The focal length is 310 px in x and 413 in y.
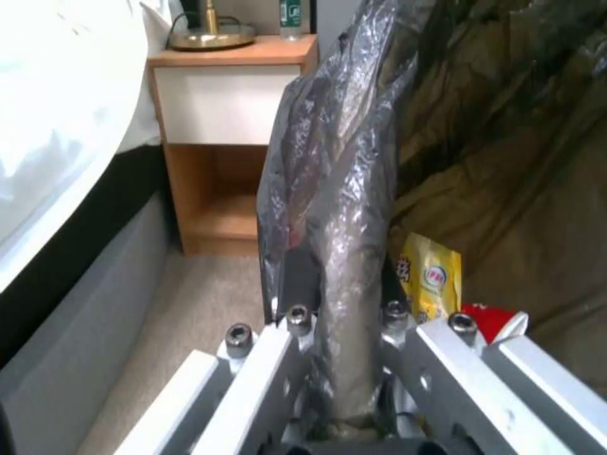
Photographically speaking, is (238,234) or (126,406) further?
(238,234)

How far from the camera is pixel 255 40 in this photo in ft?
2.86

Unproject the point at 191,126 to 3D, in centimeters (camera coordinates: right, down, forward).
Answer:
(-28.0, -19.8, 77.7)

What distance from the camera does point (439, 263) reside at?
24.4 centimetres

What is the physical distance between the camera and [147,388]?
618mm

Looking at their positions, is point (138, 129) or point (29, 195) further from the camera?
point (138, 129)

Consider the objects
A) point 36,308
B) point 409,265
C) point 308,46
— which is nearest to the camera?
point 409,265

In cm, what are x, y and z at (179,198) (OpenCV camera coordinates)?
(-34.9, -6.8, 87.6)

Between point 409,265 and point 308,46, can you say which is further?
point 308,46

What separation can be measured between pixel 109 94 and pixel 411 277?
0.49 meters

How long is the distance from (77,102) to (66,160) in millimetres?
69

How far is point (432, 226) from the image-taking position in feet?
0.88

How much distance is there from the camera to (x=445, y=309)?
23.8cm

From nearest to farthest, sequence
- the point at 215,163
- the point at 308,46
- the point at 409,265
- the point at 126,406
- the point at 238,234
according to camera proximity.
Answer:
the point at 409,265, the point at 126,406, the point at 308,46, the point at 238,234, the point at 215,163

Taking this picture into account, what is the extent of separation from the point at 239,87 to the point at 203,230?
35.4cm

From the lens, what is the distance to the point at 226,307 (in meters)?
0.78

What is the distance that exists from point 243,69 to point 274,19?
332 millimetres

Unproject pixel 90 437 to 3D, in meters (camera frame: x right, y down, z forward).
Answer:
(-0.377, 0.277, 0.545)

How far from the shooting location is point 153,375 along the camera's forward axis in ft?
2.09

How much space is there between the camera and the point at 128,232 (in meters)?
0.65

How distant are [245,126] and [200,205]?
32.9cm

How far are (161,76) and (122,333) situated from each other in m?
0.44

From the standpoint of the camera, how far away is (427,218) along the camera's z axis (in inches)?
10.48
